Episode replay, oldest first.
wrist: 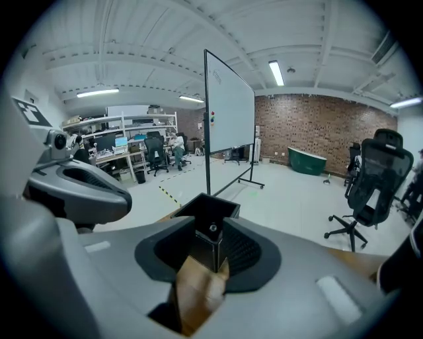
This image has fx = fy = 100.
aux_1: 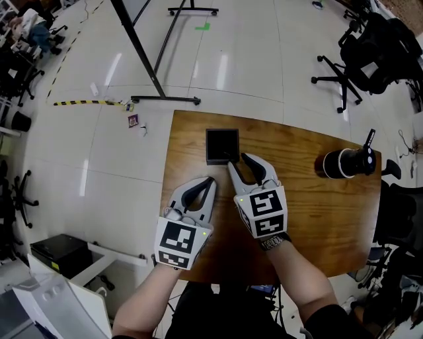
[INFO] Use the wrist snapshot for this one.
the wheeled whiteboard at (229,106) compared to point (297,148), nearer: The wheeled whiteboard at (229,106)
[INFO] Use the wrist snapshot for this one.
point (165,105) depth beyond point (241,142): 8.0 feet
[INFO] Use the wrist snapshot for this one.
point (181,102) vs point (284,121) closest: Point (284,121)
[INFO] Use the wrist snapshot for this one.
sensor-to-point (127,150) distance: 6.9 feet
